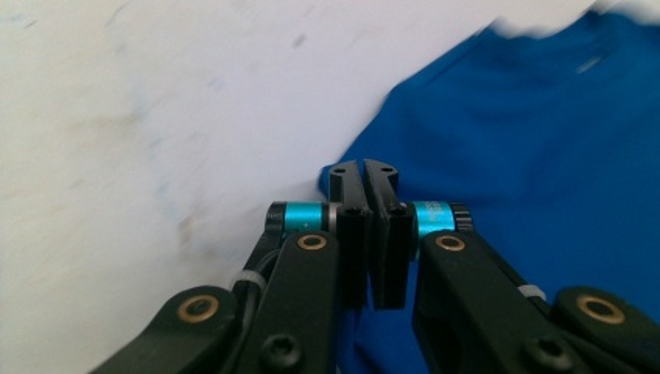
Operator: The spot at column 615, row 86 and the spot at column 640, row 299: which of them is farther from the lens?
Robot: the spot at column 615, row 86
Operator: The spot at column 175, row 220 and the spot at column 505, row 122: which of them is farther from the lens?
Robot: the spot at column 505, row 122
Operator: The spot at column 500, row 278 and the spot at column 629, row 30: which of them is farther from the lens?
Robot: the spot at column 629, row 30
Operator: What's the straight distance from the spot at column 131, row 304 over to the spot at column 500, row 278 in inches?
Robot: 4.3 inches
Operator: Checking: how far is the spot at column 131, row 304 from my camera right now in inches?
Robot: 4.3 inches
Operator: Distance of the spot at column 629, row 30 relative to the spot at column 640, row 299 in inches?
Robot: 9.1 inches
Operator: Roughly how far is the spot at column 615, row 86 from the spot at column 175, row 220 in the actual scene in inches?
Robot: 11.0 inches
